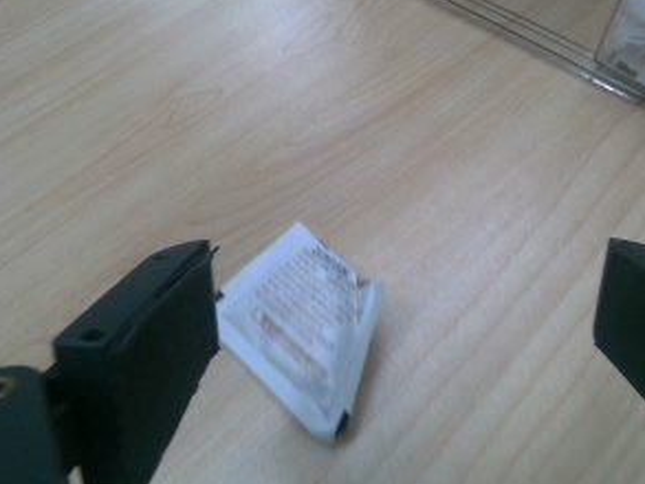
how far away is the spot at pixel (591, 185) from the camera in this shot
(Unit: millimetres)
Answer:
Around 180 millimetres.
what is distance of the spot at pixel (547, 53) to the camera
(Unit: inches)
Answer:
Estimated at 8.5 inches.
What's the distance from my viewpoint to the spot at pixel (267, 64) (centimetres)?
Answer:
I'd say 23.4 centimetres.
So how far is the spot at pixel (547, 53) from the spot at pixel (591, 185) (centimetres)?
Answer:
About 7.5 centimetres apart.
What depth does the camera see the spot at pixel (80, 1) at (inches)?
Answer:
About 11.0 inches from the camera.
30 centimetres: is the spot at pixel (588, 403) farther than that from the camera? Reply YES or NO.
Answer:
NO.
